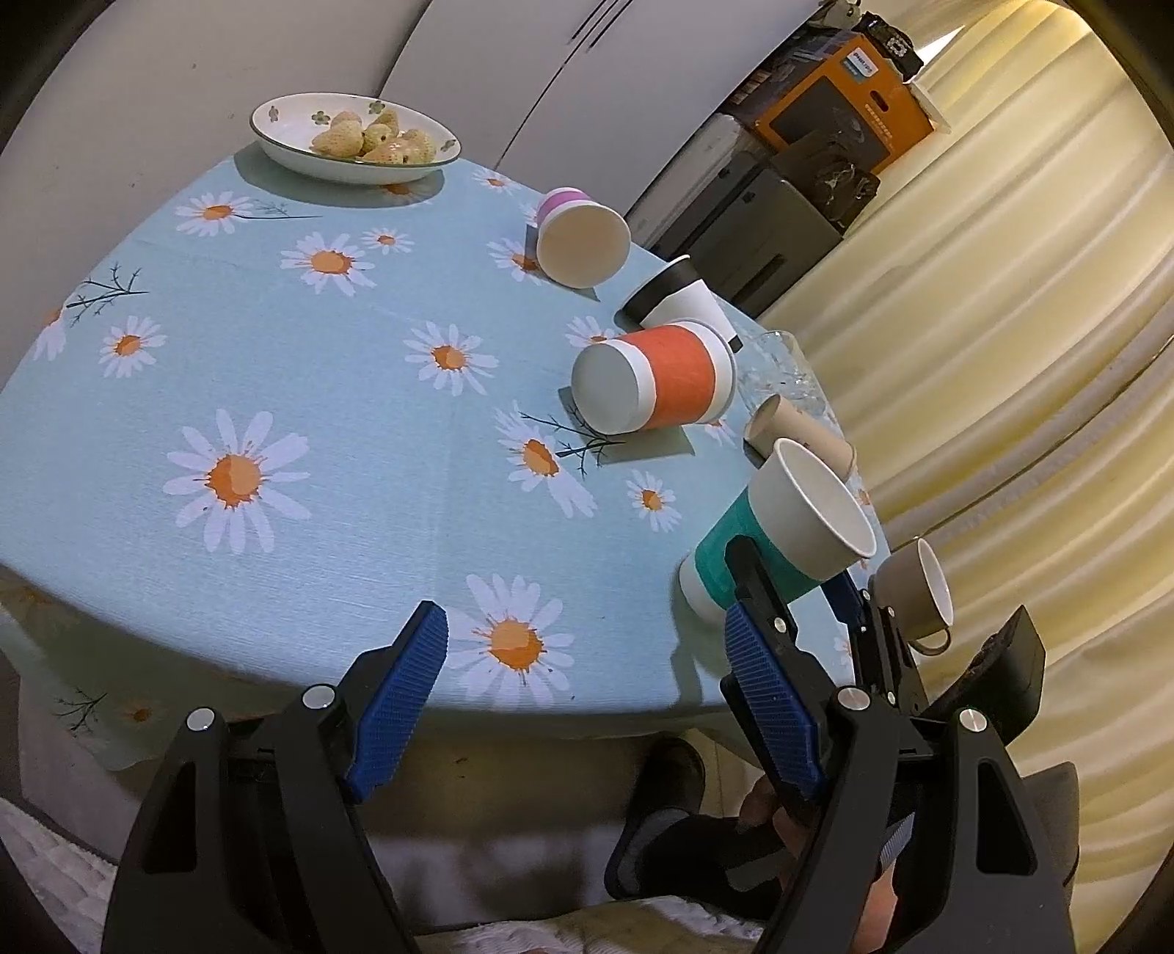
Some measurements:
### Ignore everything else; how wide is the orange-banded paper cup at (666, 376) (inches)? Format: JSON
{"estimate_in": 2.3}

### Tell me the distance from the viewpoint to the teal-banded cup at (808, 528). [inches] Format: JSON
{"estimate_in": 7.0}

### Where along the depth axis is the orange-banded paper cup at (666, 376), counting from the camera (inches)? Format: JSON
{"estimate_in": 9.7}

